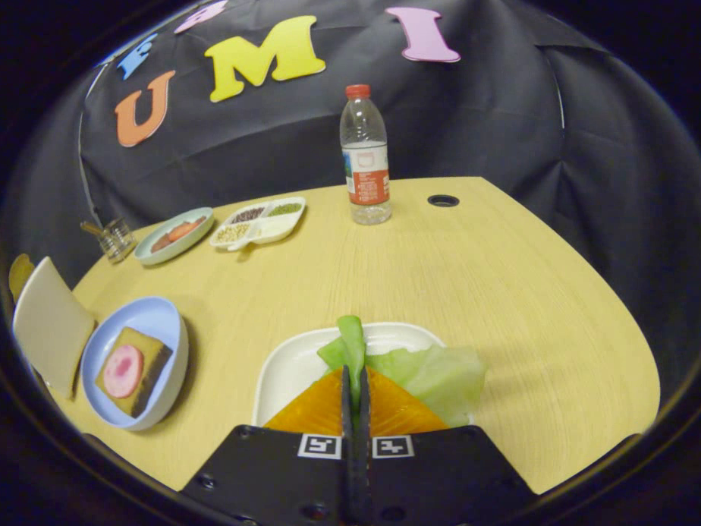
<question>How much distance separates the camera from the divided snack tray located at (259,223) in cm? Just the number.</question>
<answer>40.5</answer>
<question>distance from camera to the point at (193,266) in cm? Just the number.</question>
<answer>34.5</answer>
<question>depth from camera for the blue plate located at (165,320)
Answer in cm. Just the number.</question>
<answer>21.5</answer>
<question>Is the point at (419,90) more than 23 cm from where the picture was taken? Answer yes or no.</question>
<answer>Yes.</answer>
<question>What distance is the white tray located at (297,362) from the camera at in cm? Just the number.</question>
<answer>17.7</answer>
